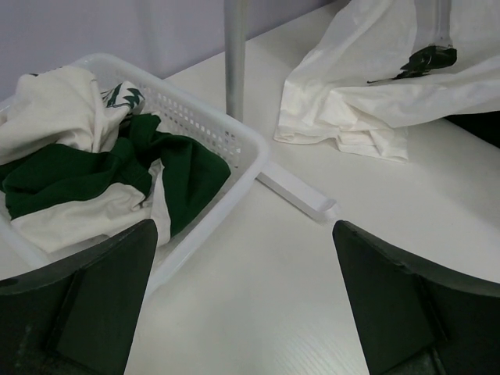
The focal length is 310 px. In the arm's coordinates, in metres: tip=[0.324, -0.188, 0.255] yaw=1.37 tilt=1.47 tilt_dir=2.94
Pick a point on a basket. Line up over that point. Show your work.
Basket: pixel (190, 117)
Going straight down, the gripper lands at: (252, 327)
Gap right in the image ≈ -0.085 m
Gap up in the image ≈ 0.251 m
Image right, in the arm's axes = (cos(yaw), sin(yaw)) = (cos(1.37), sin(1.37)) = (0.199, 0.980)
Image up, in the arm's axes = (-sin(yaw), cos(yaw)) = (-0.980, 0.199)
Move = gap right * image right + gap up * image up = -0.085 * (0.199, 0.980) + 0.251 * (-0.980, 0.199) = (-0.263, -0.033) m
Target = tip + move = (0.324, -0.188) + (-0.263, -0.033) = (0.061, -0.221) m
Distance to move = sqrt((-0.263)^2 + (-0.033)^2) = 0.265 m
Already lined up (within 0.02 m)? 0.265 >= 0.02, so no
